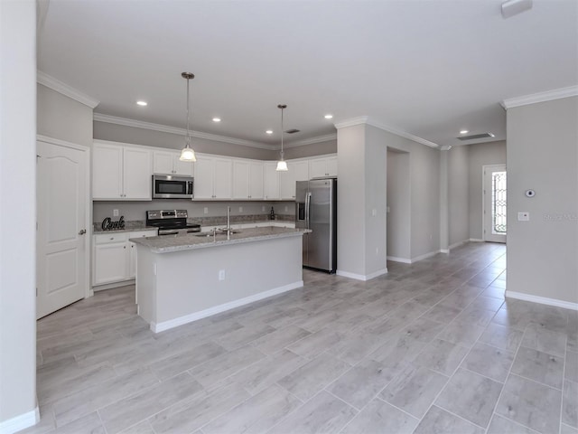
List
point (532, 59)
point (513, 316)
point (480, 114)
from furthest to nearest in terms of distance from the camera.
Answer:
point (480, 114) > point (513, 316) > point (532, 59)

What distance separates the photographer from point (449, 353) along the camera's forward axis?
105 inches

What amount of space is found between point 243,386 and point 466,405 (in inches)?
60.9

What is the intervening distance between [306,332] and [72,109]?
13.3 feet

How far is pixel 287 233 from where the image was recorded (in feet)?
14.0

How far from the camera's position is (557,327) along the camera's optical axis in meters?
3.23

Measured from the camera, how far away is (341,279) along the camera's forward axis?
5.11 metres

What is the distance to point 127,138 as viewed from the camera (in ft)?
16.9

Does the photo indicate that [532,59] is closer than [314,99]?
Yes

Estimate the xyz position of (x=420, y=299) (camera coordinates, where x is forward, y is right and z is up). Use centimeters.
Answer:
(410, 182, -114)

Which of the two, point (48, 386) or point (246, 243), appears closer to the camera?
point (48, 386)

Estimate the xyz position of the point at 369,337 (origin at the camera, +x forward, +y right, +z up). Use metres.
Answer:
(2.97, 0.81, -1.21)

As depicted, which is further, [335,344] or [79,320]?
[79,320]

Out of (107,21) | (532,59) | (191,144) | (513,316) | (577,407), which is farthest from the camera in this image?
(191,144)

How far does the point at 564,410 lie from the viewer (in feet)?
6.41

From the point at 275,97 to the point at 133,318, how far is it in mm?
3272

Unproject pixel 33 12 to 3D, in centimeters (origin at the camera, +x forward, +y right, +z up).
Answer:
(175, -151, 121)

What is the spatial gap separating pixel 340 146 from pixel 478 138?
353 cm

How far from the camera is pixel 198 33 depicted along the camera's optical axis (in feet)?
8.18

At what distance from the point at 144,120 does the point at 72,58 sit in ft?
7.32

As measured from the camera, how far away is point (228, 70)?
10.5 feet

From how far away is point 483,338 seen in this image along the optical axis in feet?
9.71

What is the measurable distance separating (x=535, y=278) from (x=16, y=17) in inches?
227
